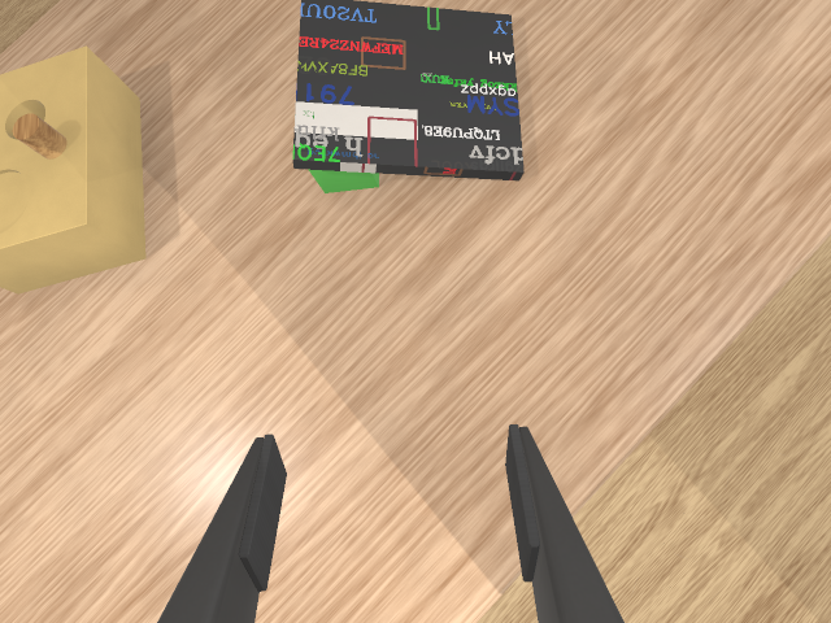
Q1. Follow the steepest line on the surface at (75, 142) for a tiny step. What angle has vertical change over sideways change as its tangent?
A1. About 0°

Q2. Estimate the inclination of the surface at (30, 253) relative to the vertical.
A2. About 0°

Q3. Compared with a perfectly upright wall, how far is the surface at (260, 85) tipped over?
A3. About 90°

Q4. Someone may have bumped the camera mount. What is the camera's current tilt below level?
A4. About 70°

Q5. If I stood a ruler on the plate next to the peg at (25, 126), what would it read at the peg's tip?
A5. About 24 millimeters

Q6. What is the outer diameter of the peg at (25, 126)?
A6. About 20 millimeters

